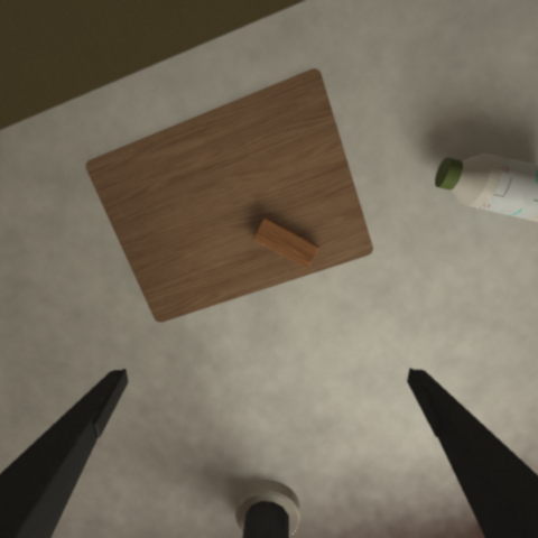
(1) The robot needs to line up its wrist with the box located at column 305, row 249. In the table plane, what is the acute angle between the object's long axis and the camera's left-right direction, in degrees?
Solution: 28
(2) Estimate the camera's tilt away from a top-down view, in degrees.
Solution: 15
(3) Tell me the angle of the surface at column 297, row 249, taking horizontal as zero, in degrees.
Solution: 0
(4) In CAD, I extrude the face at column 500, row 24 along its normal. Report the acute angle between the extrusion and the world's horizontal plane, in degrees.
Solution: 90
